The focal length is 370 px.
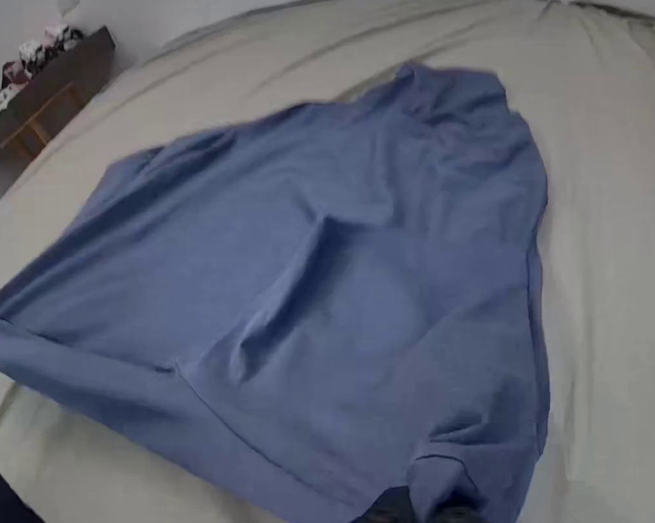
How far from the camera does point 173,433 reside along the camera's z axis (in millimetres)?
238

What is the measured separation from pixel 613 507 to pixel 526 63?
621 millimetres

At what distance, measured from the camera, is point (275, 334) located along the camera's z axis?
0.262 metres

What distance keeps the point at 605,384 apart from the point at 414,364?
0.131 m

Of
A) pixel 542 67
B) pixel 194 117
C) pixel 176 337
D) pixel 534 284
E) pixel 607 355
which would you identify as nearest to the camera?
pixel 607 355

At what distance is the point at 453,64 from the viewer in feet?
1.731

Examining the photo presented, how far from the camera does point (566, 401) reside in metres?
0.185

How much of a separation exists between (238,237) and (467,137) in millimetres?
254

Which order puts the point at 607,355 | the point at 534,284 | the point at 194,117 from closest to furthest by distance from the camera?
the point at 607,355 < the point at 534,284 < the point at 194,117

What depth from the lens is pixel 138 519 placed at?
21.4cm

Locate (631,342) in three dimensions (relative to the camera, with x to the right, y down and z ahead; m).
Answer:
(0.211, 0.049, 0.193)

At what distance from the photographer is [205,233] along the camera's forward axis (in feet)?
1.230

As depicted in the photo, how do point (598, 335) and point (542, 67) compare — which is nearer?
point (598, 335)

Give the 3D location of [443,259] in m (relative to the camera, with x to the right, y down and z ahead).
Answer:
(0.086, -0.003, 0.268)

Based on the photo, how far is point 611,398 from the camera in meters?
0.175

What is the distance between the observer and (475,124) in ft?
1.257

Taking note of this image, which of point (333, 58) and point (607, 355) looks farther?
point (333, 58)

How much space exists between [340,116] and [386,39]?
1.154ft

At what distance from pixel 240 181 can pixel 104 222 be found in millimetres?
194

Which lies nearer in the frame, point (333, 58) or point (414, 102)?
point (414, 102)

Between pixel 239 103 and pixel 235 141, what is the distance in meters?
0.175

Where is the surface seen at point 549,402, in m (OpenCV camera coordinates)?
(0.136, 0.085, 0.188)

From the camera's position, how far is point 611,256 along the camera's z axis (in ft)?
0.793
